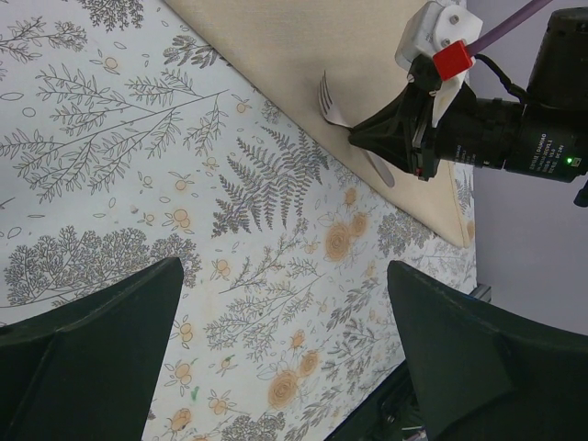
Between pixel <131, 63> and pixel <440, 356>, the lens is nearest to pixel <440, 356>.
How much farther pixel <587, 192> is than pixel <97, 338> from the camera: 17.1 cm.
The distance from the camera to pixel <475, 85> is 61.7 cm.
The z-distance from the camera to pixel <205, 94> is 29.2 cm.
The distance from the camera to pixel <170, 186> comes out to 28.1 cm.
Pixel <587, 192> lies at a distance from pixel <440, 356> of about 24.1 cm.
